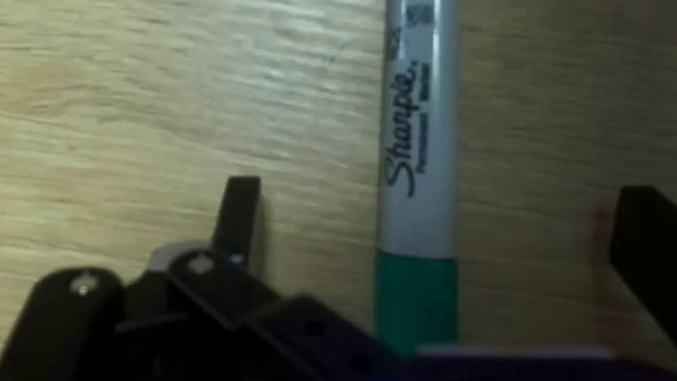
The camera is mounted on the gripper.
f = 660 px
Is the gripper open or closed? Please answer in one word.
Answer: Open
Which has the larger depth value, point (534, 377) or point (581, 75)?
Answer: Point (581, 75).
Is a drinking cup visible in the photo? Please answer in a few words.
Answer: No, no cup is visible.
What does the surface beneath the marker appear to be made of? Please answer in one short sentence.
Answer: The surface appears to be made of wood or a wood-effect material.
